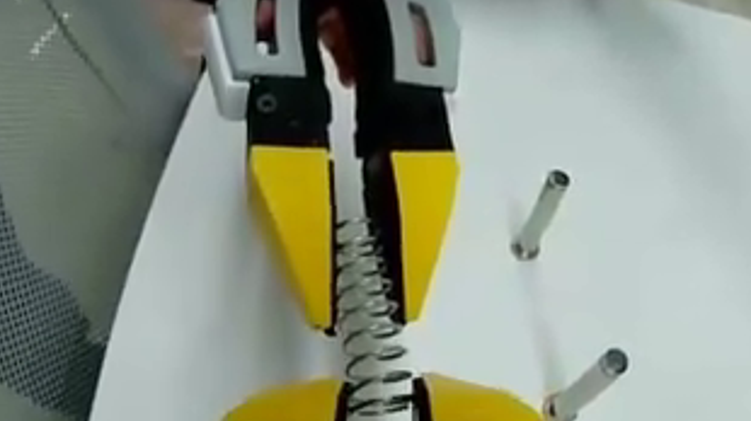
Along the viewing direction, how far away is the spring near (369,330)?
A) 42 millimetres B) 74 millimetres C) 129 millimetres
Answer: C) 129 millimetres
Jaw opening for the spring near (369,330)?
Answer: 17 millimetres
